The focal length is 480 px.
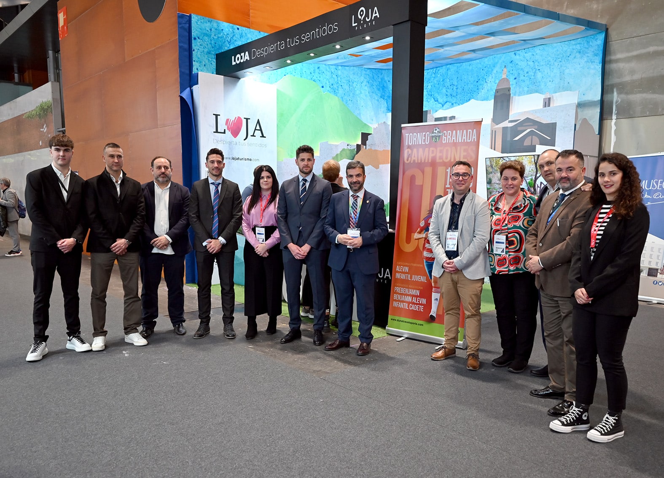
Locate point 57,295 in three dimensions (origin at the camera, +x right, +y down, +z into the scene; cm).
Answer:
(-338, 70, 594)

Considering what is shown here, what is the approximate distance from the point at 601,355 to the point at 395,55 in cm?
305

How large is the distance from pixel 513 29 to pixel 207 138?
4374 mm

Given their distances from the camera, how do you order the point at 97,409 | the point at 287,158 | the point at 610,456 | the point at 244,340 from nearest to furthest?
the point at 610,456 → the point at 97,409 → the point at 244,340 → the point at 287,158

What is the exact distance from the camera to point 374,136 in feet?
30.1

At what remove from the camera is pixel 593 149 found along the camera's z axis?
22.6ft

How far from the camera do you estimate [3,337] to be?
14.0ft

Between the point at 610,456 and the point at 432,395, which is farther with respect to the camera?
the point at 432,395

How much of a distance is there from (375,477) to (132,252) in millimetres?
2876

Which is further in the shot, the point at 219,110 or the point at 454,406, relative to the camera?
the point at 219,110

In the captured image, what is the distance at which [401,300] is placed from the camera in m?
4.31

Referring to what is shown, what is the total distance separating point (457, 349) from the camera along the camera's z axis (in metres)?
4.01

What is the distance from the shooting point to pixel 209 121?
20.5ft

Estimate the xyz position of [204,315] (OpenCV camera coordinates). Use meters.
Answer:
(-1.16, 0.69, 4.36)

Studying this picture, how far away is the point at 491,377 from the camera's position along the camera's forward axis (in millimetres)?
3381

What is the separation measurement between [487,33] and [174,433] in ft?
21.4

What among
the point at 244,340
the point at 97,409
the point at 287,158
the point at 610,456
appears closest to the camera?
the point at 610,456

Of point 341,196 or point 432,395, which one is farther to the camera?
point 341,196

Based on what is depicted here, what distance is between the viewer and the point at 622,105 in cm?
662

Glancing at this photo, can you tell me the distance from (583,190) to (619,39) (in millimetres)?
5118

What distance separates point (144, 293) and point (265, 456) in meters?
2.52

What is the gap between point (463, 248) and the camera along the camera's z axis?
351 centimetres

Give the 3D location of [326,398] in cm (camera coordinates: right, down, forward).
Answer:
(-3, 100, 300)
